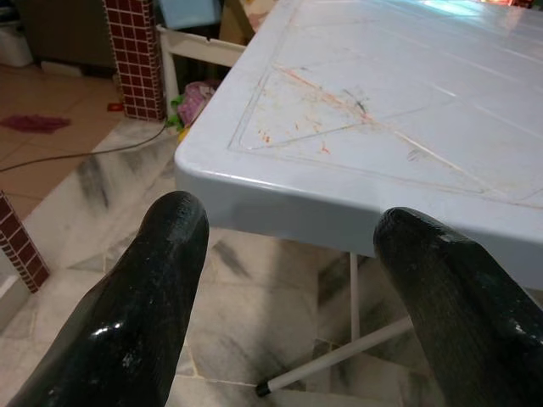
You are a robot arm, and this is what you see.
Query: Point (351,114) or point (282,141), which one's closer?
Result: point (282,141)
Query: Which would the camera see as farther away: point (176,304) or point (177,121)?
Result: point (177,121)
Query: Point (197,353) — depth? A rough figure will do.
Result: approx. 0.83 metres
Query: Of the two, point (458,304) and point (362,126), which one is farther back?
Result: point (362,126)
Query: Based on this photo, what's the distance between point (176,304) and point (282,141)? A rough figure will do.
Result: approx. 0.18 metres
Query: Straight-line distance, point (362,126) to point (177,121)? A rough figure will do.
Result: approx. 1.32 metres
